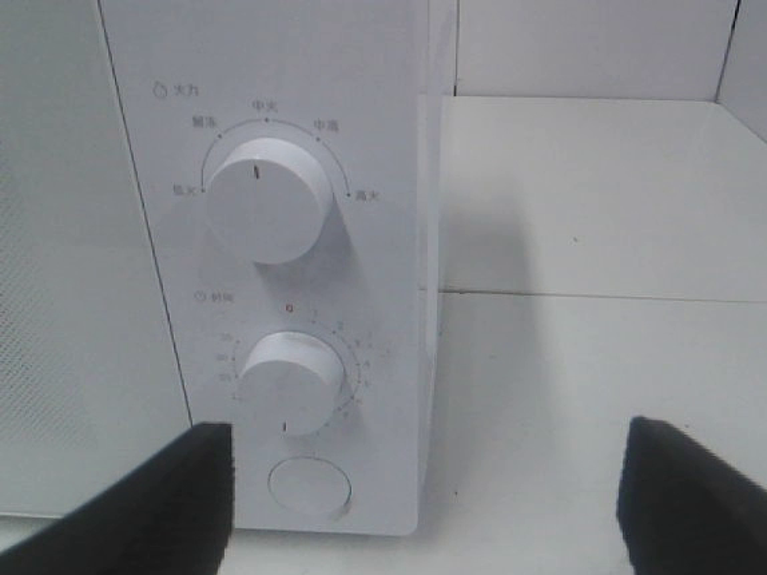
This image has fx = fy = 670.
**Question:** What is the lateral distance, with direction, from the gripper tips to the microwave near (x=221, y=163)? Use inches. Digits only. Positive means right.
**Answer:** -2.5

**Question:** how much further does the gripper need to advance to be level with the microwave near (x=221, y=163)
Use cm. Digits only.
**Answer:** 11.9

